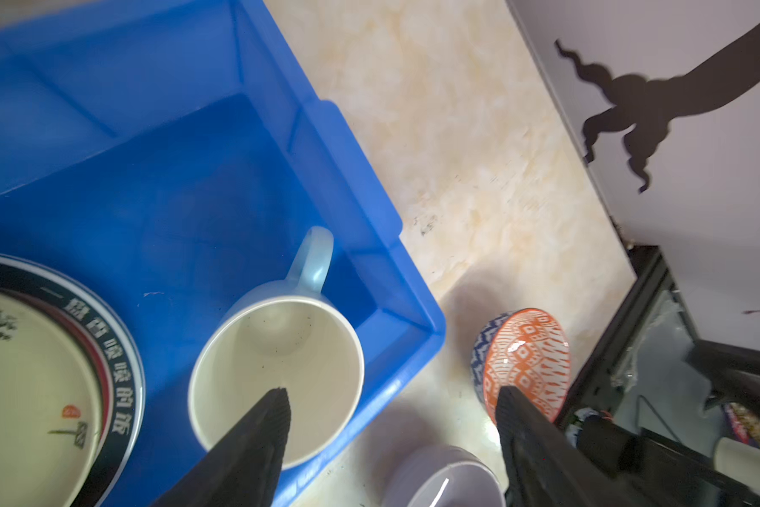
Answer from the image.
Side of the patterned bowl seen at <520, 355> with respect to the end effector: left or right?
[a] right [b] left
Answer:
[a] right
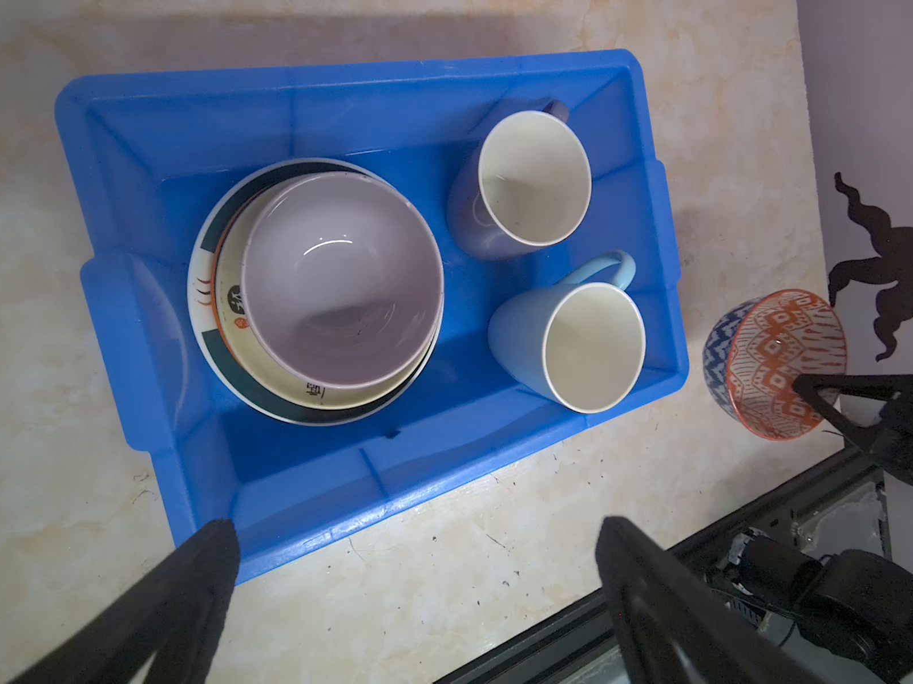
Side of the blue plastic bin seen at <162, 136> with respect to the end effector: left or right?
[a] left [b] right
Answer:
[a] left
